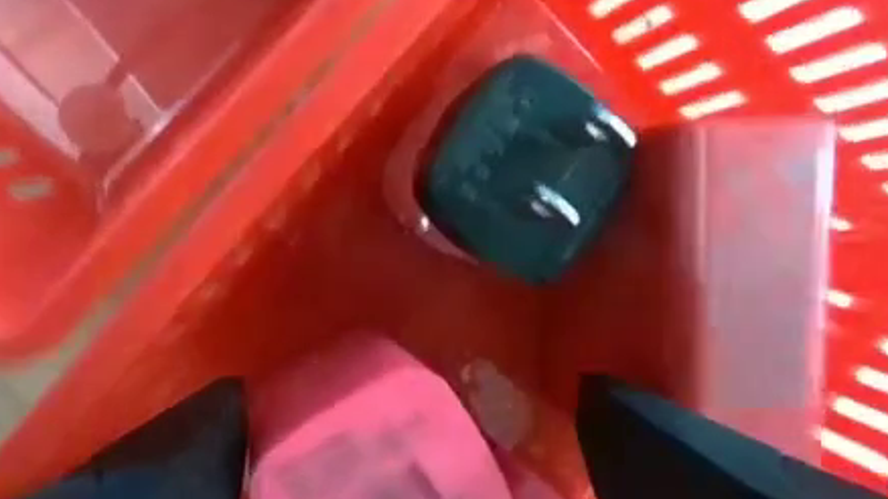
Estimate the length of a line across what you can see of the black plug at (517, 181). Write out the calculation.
Real size ~ 3.0 cm
Opposite edges: (466, 252), (584, 89)
Apparent size = sqrt((584 - 466)**2 + (252 - 89)**2) = 201 px
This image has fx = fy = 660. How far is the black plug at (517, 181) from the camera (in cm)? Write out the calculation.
Distance = focal length * real size / apparent size = 660 * 3.0 / 201 = 9.9 cm
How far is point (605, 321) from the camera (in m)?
0.11
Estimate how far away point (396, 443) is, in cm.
9.1
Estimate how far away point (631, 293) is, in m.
0.10
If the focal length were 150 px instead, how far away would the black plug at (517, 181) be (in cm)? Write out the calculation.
Distance = focal length * real size / apparent size = 150 * 3.0 / 201 = 2.2 cm
